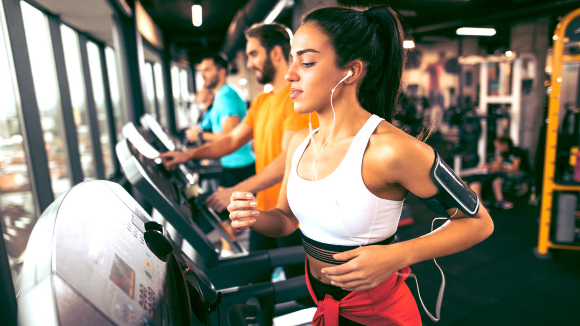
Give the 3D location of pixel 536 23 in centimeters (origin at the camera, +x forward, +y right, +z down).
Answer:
(704, 509, -289)

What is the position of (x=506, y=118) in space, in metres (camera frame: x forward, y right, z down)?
(7.01, 4.46, -0.91)

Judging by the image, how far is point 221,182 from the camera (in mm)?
3467

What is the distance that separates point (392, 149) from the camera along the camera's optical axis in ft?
2.52

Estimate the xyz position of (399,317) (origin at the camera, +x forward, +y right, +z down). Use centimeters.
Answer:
(87, 28, 40)

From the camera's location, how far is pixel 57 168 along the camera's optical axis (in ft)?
11.4

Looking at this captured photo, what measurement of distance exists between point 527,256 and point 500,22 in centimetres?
567

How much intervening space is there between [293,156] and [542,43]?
8186 mm

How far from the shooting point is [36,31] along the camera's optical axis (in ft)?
9.99

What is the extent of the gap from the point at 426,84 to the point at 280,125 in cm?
1401

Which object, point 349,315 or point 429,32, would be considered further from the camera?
point 429,32

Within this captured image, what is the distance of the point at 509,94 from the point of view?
7.47 meters

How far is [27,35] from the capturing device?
8.07ft

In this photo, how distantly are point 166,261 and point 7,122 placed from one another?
2.30m

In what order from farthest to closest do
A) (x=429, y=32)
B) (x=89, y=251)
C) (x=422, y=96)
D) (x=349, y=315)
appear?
(x=422, y=96), (x=429, y=32), (x=349, y=315), (x=89, y=251)

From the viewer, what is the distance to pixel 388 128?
2.74ft

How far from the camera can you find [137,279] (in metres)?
0.58

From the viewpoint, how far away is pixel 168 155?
174cm

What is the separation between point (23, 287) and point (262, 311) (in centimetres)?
86

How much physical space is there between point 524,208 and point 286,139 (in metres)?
4.57

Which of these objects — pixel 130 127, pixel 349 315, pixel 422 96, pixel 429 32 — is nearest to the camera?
pixel 349 315

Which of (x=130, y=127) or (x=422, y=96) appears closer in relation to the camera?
(x=130, y=127)

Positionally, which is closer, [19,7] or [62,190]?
[19,7]
